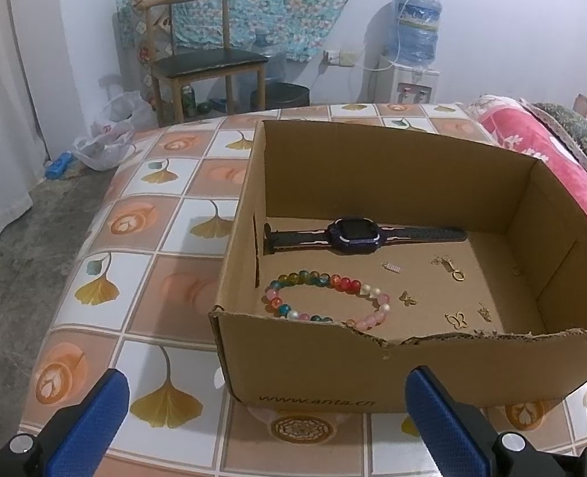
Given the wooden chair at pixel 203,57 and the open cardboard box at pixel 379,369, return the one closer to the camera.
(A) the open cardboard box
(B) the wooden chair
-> (A)
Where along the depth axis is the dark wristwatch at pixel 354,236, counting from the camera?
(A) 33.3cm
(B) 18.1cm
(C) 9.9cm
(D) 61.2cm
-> (A)
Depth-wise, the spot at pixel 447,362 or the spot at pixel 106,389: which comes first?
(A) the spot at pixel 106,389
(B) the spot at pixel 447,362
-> (A)
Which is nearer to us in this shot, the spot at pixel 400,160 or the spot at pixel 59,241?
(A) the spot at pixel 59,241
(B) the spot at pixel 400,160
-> (B)
